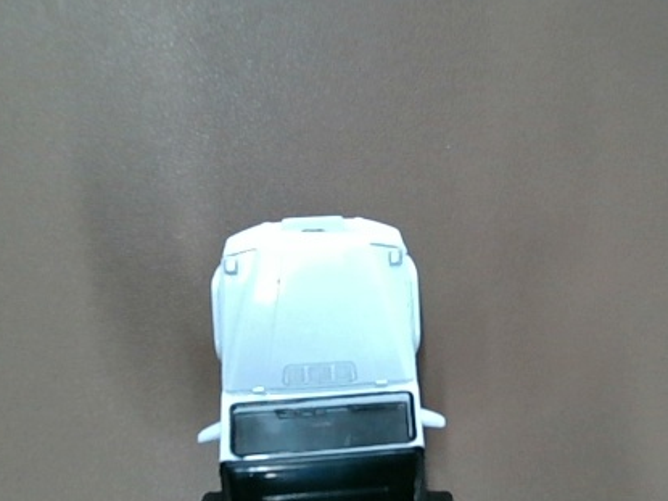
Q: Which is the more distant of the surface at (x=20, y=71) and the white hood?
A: surface at (x=20, y=71)
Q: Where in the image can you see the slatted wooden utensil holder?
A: not in this picture
